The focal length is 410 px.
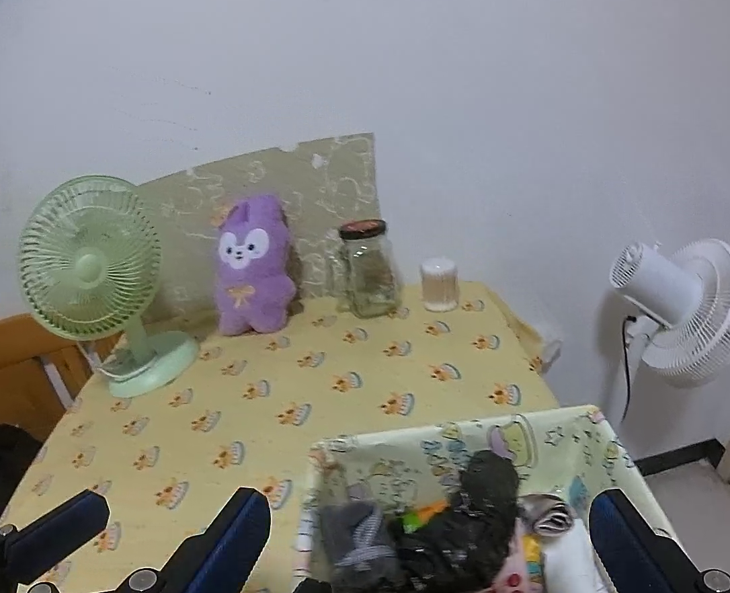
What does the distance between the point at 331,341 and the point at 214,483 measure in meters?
0.279

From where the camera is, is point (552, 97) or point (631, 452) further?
point (631, 452)

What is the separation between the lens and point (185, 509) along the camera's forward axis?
0.332 m

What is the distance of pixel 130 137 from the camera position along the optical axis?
0.632 m

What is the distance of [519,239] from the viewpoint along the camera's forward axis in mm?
719

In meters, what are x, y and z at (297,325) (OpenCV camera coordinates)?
(-0.108, 0.045, 0.658)

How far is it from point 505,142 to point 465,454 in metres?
0.576

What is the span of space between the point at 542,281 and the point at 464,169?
266 mm

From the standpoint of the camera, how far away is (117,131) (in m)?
0.624

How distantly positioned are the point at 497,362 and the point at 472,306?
0.162 meters

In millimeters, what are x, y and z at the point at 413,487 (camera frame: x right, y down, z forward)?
(31, 129, 259)

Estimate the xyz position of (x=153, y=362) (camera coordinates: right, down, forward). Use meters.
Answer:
(-0.332, 0.085, 0.581)

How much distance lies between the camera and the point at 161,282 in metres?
0.741

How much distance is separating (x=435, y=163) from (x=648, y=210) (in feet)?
1.449

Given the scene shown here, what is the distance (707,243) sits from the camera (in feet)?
1.837

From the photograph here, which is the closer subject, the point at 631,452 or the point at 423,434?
the point at 423,434

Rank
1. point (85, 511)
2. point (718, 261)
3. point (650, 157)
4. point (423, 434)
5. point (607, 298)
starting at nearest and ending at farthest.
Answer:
point (85, 511), point (423, 434), point (718, 261), point (650, 157), point (607, 298)

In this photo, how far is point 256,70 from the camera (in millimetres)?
606

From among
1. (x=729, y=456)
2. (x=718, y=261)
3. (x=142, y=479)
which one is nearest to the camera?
(x=142, y=479)

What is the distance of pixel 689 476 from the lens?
3.095 ft

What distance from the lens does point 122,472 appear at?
0.392m

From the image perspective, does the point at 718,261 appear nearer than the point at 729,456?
Yes

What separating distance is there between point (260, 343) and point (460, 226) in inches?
15.36
